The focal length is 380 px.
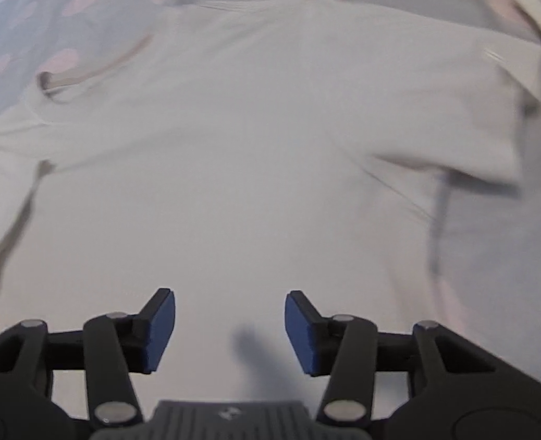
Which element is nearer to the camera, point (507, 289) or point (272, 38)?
point (507, 289)

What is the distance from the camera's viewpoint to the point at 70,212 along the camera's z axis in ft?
0.91

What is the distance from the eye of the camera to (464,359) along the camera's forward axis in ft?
0.25

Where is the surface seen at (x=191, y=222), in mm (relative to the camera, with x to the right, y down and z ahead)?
(-50, 2, 244)

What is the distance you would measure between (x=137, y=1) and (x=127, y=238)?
30.2 centimetres

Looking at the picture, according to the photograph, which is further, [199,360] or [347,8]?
[347,8]

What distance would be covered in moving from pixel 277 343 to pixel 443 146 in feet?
0.48

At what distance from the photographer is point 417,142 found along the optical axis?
0.719 ft

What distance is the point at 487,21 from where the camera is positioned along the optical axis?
237 mm

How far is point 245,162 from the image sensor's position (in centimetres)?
25.0

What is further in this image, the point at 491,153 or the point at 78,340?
the point at 491,153

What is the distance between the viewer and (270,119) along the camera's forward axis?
0.846 feet

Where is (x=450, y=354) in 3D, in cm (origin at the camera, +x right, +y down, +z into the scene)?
(4.3, 3.2, 8.2)

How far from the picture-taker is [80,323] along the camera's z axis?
0.24 m

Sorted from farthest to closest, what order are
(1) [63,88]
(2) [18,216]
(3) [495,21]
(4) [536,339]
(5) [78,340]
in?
1. (1) [63,88]
2. (2) [18,216]
3. (3) [495,21]
4. (4) [536,339]
5. (5) [78,340]

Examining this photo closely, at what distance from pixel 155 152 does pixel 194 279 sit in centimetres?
10.4

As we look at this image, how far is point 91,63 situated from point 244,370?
344 mm

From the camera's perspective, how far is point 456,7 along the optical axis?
250 millimetres

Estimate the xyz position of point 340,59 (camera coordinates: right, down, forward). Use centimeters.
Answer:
(5.2, -11.4, 26.1)

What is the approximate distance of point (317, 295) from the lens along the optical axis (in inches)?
8.08

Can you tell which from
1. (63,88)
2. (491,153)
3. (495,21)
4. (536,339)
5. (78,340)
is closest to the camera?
(78,340)

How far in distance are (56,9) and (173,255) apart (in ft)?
1.61

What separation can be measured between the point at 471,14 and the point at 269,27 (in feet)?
0.55
